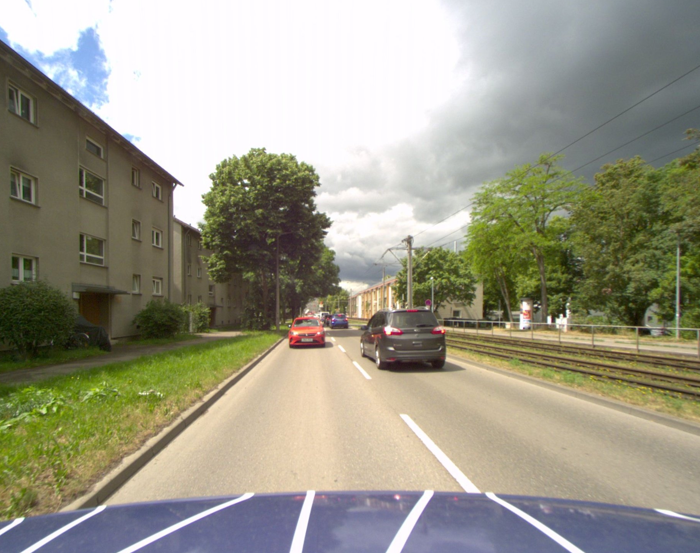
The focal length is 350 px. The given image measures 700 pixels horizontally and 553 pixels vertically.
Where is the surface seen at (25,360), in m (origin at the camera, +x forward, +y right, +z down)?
(8.86, -9.37, 2.37)

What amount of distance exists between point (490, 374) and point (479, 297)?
53729 millimetres

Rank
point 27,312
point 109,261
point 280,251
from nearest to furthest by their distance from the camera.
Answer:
point 27,312
point 109,261
point 280,251

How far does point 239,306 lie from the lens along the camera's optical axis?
4468cm

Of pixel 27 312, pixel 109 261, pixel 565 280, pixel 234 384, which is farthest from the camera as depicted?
pixel 565 280

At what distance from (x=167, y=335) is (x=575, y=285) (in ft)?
139

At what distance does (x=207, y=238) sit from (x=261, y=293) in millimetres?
6446

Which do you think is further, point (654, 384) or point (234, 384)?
point (654, 384)

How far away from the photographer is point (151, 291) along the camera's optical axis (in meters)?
18.1

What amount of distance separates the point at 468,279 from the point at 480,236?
62.6ft

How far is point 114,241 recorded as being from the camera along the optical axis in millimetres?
15250

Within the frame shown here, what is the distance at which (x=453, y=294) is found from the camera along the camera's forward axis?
2076 inches

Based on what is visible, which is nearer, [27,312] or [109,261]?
[27,312]

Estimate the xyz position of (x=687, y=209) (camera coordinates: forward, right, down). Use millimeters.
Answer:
(19936, 16577, -3175)

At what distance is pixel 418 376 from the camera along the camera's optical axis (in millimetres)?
9142

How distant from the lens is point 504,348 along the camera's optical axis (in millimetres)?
17017

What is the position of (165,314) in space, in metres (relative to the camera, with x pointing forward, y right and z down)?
(15.88, -8.97, 1.83)

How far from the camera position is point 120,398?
540 centimetres

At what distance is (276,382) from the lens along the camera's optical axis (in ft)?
27.7

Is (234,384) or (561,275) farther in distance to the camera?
(561,275)

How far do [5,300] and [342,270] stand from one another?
3653 cm

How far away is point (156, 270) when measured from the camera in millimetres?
18725

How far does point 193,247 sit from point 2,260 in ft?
72.7
